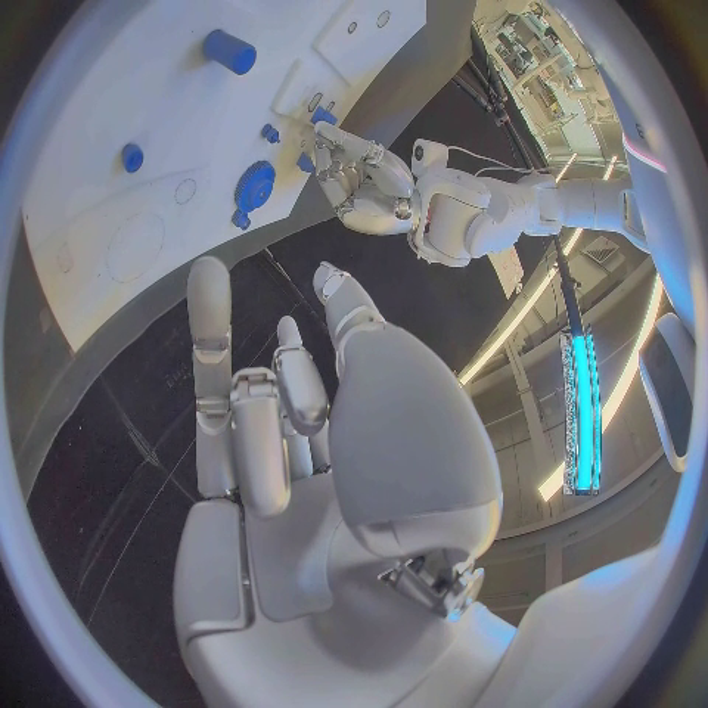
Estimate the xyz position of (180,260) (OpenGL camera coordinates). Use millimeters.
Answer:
(-206, 93, -183)

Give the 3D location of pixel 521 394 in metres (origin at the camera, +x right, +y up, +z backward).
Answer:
(2.090, -0.390, -1.827)

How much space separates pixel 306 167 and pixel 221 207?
0.14 m

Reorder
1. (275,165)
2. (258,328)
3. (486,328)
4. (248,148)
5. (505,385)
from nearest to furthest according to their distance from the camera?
(248,148)
(275,165)
(258,328)
(486,328)
(505,385)

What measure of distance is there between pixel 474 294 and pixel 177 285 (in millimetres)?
1261

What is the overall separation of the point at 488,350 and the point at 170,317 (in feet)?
8.82

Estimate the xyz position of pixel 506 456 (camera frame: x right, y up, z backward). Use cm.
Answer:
(220.7, -114.0, -209.1)

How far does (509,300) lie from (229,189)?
142.5 centimetres

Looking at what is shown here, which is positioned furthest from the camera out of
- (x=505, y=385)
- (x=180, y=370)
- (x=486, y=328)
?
(x=505, y=385)

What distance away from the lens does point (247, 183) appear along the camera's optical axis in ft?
0.61

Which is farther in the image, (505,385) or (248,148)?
(505,385)

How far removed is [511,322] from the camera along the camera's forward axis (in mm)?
1868

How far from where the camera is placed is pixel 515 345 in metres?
2.24

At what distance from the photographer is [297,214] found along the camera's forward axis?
1.346 ft

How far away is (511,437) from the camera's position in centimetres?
210.1

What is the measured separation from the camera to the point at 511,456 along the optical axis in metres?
2.04

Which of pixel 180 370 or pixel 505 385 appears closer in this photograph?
pixel 180 370

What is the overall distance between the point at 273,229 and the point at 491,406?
3.05 m

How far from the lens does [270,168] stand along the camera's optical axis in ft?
0.65

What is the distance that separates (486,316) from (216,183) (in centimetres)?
132.9

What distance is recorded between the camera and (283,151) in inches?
8.17

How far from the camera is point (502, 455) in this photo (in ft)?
7.07

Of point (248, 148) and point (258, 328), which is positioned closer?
point (248, 148)
